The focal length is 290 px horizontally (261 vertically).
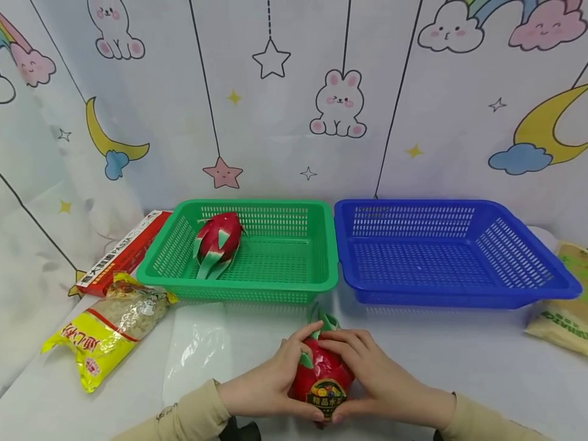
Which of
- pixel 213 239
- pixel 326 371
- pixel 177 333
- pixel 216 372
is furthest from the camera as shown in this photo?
pixel 213 239

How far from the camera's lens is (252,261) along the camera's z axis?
0.631 metres

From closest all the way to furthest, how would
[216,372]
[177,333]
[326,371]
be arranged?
[326,371], [216,372], [177,333]

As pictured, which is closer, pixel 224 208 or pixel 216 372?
pixel 216 372

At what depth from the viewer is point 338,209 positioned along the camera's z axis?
0.625 m

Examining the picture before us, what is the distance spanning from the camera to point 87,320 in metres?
0.451

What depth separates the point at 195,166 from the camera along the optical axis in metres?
0.701

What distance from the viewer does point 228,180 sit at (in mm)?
716

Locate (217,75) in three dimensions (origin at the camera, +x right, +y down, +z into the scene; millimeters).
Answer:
(-149, -311, 547)

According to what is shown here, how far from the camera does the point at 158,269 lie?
52.3 cm

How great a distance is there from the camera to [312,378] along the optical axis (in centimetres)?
35.9

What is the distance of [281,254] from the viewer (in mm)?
656

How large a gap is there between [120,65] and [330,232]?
55.2cm

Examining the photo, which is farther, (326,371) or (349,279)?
(349,279)

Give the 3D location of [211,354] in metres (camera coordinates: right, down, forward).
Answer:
(-0.135, 0.245, 0.464)

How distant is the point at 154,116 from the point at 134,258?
1.157ft

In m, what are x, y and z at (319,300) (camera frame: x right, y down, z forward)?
(0.048, 0.171, 0.557)

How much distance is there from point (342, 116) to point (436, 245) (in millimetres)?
376

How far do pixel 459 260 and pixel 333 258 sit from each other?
1.018 ft

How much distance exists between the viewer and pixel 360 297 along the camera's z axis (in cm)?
56.1

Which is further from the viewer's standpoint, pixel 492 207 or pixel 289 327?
pixel 492 207

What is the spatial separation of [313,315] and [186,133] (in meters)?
0.508

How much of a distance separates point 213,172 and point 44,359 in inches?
20.37
